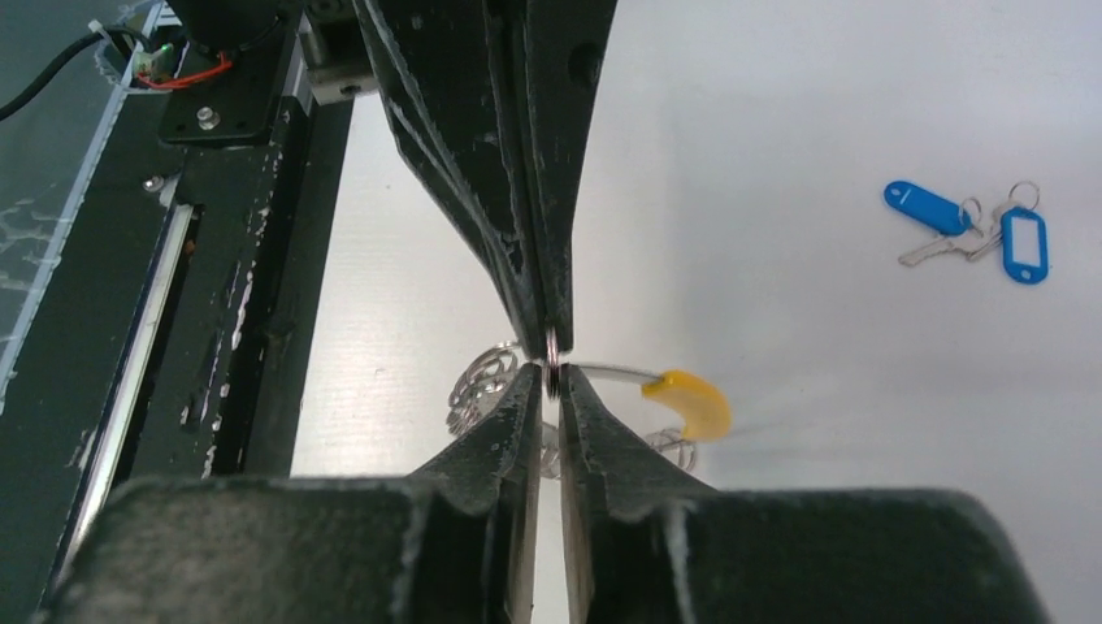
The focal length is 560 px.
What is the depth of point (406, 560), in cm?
3.3
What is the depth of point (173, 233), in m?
0.332
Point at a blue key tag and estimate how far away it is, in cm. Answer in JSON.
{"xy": [1023, 224], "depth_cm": 31.3}
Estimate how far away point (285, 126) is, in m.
0.363
